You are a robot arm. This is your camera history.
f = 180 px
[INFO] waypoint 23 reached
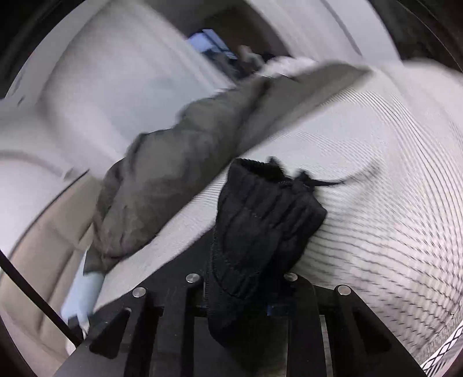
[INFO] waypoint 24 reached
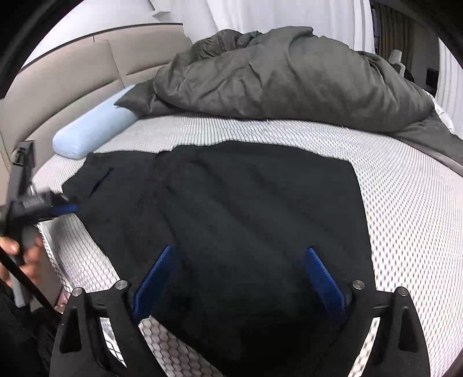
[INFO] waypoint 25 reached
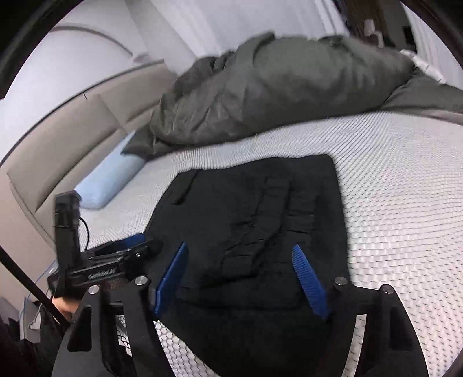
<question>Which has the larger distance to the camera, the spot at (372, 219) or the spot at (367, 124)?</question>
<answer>It's the spot at (367, 124).</answer>
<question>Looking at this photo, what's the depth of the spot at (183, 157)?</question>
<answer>It's 61.8cm away.</answer>
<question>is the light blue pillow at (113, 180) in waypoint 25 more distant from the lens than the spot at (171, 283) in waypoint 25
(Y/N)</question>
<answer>Y</answer>
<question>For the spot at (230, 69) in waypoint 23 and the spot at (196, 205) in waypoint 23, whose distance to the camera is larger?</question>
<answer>The spot at (230, 69) in waypoint 23 is more distant.</answer>
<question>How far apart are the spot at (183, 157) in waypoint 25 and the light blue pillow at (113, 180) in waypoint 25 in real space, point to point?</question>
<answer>37.7cm</answer>
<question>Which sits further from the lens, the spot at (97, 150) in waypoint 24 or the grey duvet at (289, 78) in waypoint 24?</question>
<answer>That would be the spot at (97, 150) in waypoint 24.</answer>
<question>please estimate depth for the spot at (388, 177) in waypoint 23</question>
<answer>The depth is 14.8cm.</answer>
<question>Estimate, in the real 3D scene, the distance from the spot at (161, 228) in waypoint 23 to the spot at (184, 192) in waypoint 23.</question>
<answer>Somewhere around 18.6cm.</answer>
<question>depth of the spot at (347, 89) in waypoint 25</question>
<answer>Roughly 32.8cm from the viewpoint.</answer>
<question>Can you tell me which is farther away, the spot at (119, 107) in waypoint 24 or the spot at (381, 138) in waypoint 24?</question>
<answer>the spot at (119, 107) in waypoint 24</answer>
